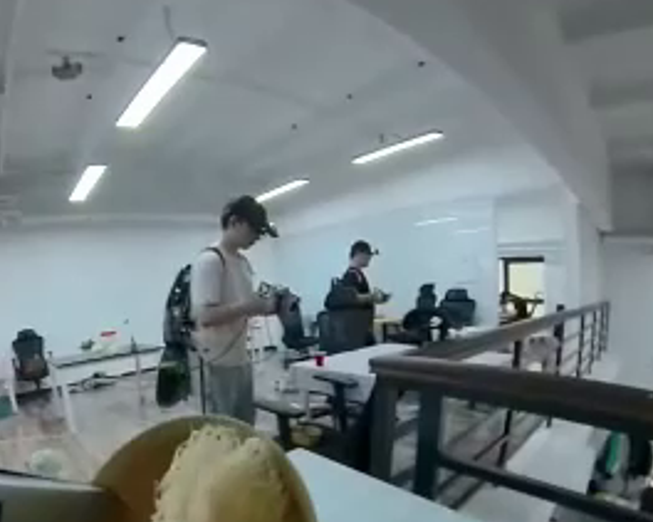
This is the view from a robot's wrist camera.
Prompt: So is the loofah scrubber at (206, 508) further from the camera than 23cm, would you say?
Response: No.

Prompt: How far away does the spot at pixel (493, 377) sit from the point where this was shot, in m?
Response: 0.803m.

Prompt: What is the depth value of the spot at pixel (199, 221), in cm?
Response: 640.1cm.

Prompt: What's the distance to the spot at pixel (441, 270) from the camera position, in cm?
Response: 539.3cm.

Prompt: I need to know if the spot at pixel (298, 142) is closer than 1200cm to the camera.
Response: Yes.

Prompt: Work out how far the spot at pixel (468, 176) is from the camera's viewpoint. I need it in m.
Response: 5.306m.

